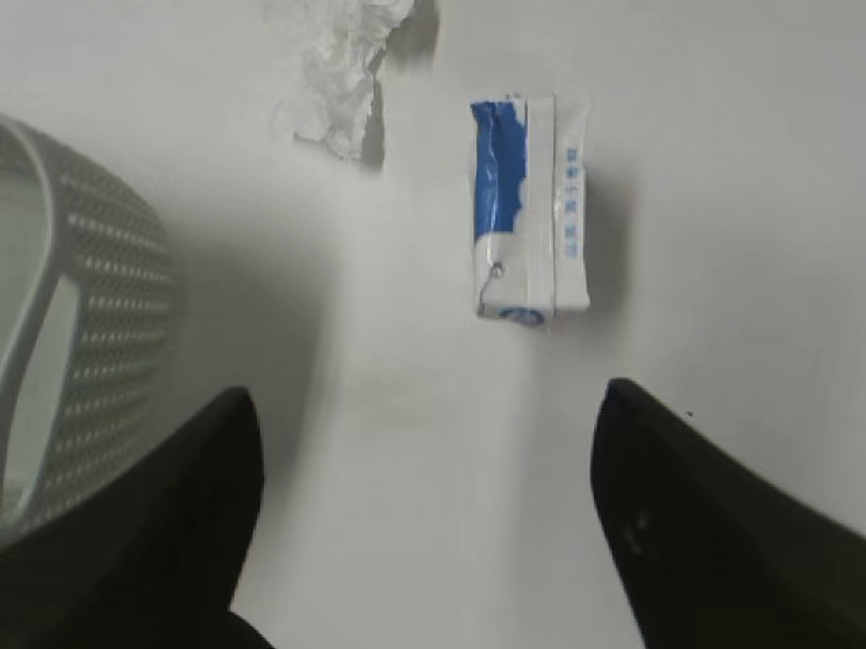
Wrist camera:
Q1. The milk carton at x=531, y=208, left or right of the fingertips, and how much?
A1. Right by 1.1in

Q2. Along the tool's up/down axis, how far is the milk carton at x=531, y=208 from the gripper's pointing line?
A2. Up by 0.9in

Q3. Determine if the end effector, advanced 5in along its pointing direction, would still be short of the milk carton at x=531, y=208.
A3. No

